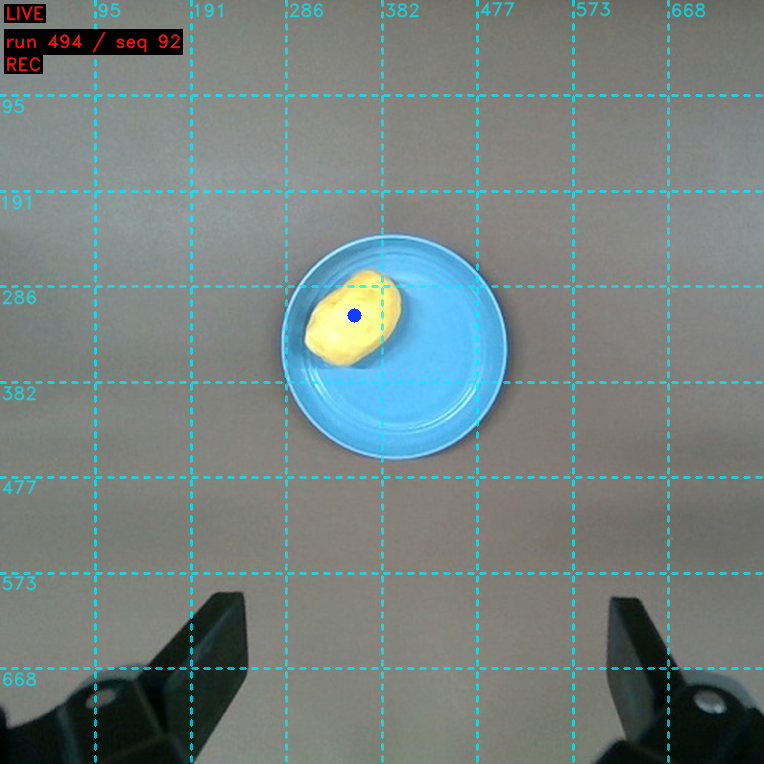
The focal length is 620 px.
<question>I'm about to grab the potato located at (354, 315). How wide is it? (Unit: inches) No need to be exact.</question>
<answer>2 in</answer>
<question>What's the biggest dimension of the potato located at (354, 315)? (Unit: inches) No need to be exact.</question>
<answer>3 in</answer>
